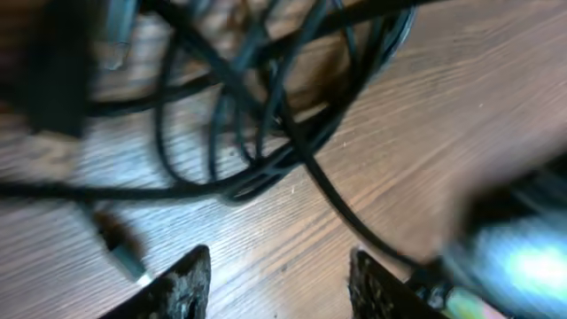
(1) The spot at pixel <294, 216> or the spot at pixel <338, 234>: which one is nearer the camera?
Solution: The spot at pixel <294, 216>.
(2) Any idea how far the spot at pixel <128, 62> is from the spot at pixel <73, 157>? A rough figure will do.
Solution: 4 centimetres.
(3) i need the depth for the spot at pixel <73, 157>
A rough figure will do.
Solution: 10 centimetres.
